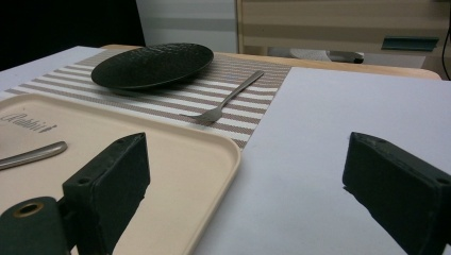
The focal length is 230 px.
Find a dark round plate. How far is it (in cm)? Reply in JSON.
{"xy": [152, 66], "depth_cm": 42.6}
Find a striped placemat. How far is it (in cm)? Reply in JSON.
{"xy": [186, 98], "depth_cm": 32.9}
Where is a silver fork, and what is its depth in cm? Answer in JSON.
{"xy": [212, 115], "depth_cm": 28.5}
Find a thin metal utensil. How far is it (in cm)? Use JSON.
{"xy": [52, 150], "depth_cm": 24.3}
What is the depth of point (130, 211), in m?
0.080
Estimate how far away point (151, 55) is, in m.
0.460
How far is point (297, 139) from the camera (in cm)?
23.8
